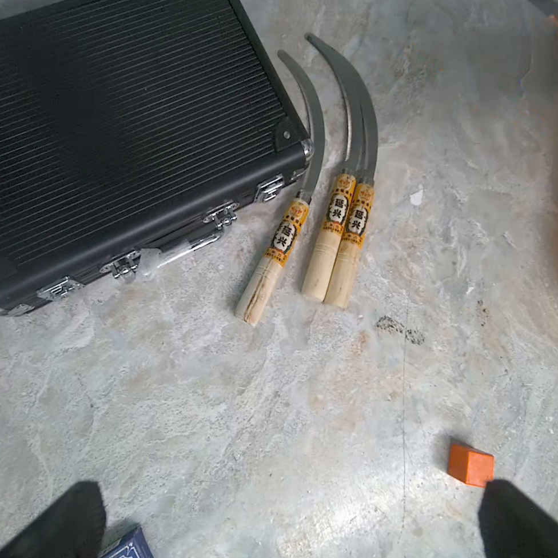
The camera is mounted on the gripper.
### Euclidean distance, fingertips → the black ribbed latched case at (93, 122), in cm? Just the number.
32.2

### Euclidean distance, fingertips → the small orange cube at (470, 467), in cm? Just the number.
35.0

